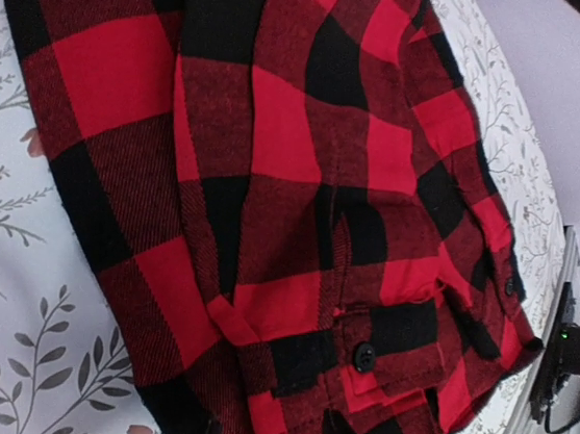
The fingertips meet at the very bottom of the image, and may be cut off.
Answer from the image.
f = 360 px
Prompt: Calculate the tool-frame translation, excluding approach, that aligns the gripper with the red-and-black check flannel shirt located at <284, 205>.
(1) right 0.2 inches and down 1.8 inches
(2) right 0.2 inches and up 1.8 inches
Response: 2

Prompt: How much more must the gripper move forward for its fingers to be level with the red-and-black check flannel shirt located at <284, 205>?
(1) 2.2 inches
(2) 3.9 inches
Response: 1

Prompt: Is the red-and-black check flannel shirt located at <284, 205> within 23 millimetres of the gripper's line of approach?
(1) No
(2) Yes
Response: 1

